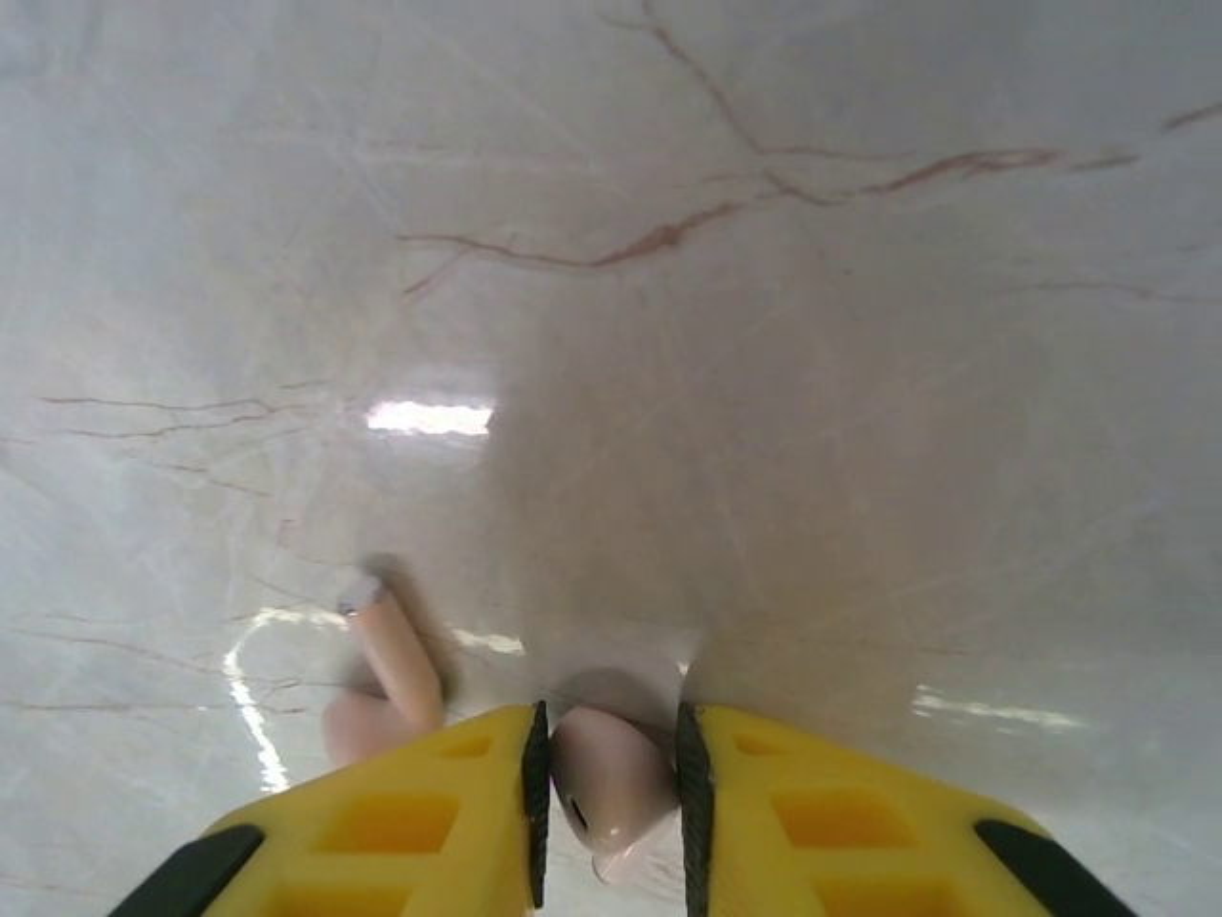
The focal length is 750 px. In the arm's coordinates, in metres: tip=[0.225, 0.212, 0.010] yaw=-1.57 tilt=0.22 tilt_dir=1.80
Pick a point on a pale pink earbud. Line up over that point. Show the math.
Pale pink earbud: at (613, 778)
Going straight down, the gripper lands at: (613, 744)
Gap right in the picture ~ 0.001 m
Gap up in the picture ~ 0.002 m
Picture right, in the arm's axes = (cos(yaw), sin(yaw)) = (cos(-1.57), sin(-1.57)) = (0.001, -1.000)
Picture up, in the arm's axes = (-sin(yaw), cos(yaw)) = (1.000, 0.001)
Move = gap right * picture right + gap up * picture up = 0.001 * (0.001, -1.000) + 0.002 * (1.000, 0.001) = (0.002, -0.001) m
New position = tip + move = (0.225, 0.212) + (0.002, -0.001) = (0.227, 0.211) m
Length of the move = sqrt(0.002**2 + (-0.001)**2) = 0.002 m
Already lined up (within 0.02 m)? 0.002 < 0.02, so yes
